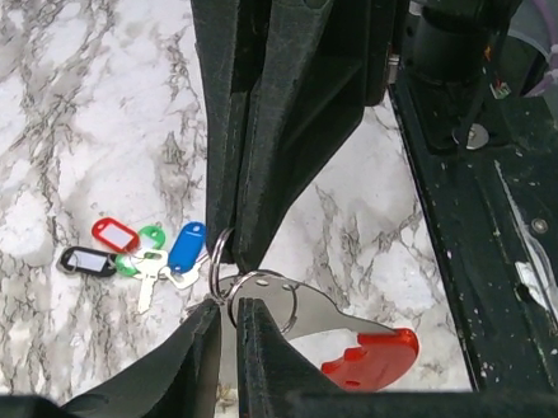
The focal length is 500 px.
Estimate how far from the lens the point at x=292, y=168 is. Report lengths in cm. about 16.2 cm
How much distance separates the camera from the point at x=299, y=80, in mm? about 138 mm
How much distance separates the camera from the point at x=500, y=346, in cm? about 34.5 cm
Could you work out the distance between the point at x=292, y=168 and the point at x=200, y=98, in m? about 0.352 m
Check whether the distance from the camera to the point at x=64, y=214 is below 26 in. yes
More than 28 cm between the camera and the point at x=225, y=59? no
